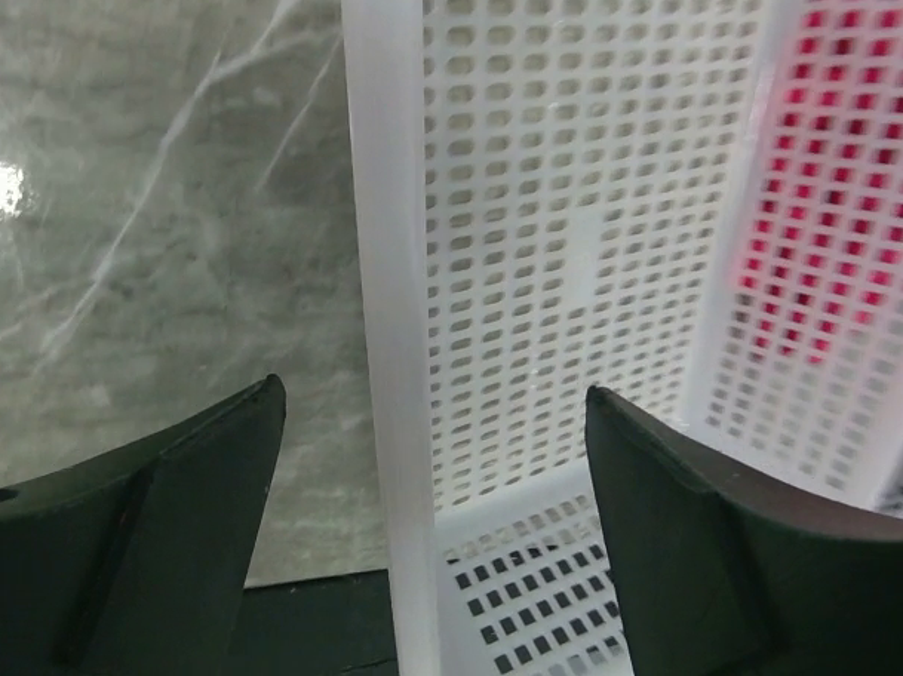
To line the gripper up with the white basket @ x=667, y=156, it needs to move 10.4cm to the right.
The scene depth at the white basket @ x=667, y=156 is 27.3cm.
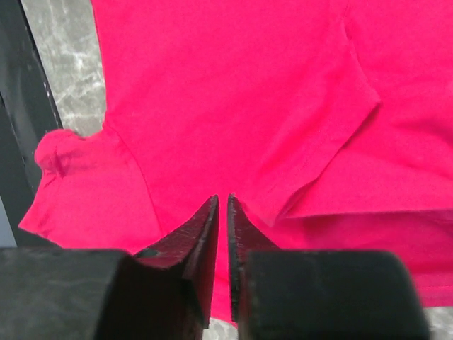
To line the gripper up with the red cloth @ x=308, y=108, it needs to move 7.0cm to the right.
The scene depth at the red cloth @ x=308, y=108 is 23.7cm.
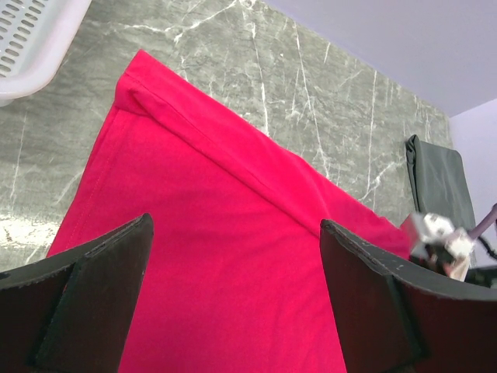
To line the gripper up with the white basket @ x=39, y=29, it needs to move 20.9cm to the left.
The scene depth at the red cloth @ x=234, y=299 is 35.5cm.
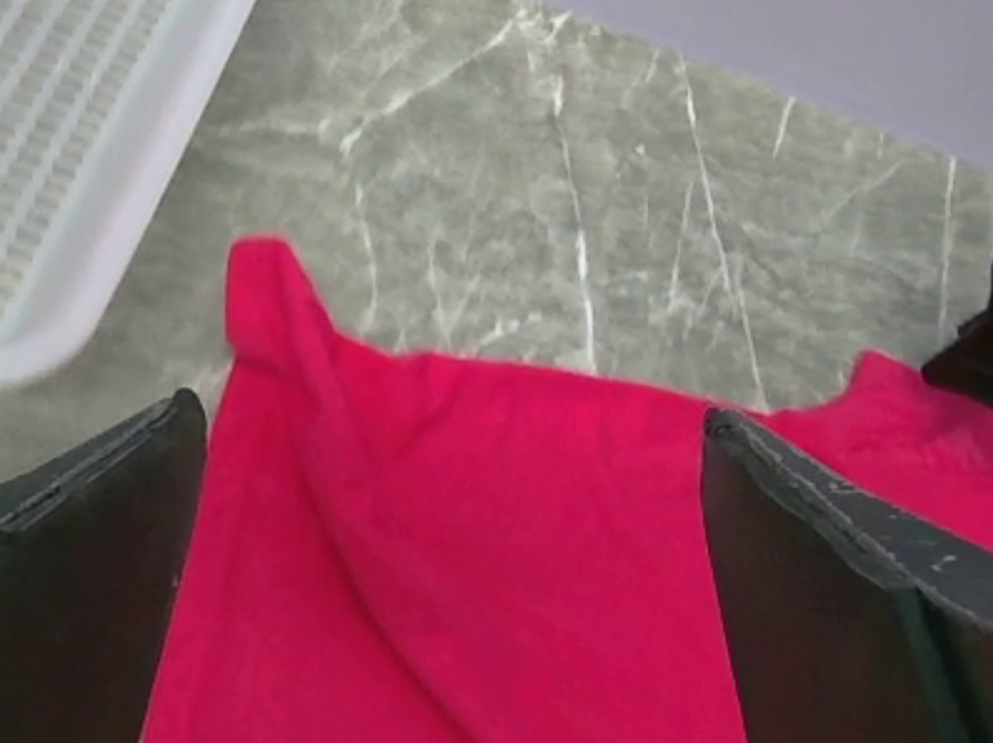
To line the gripper up with the red fabric @ x=446, y=679, it needs to move 1.4cm to the left.
The scene depth at the red fabric @ x=446, y=679 is 42.2cm.
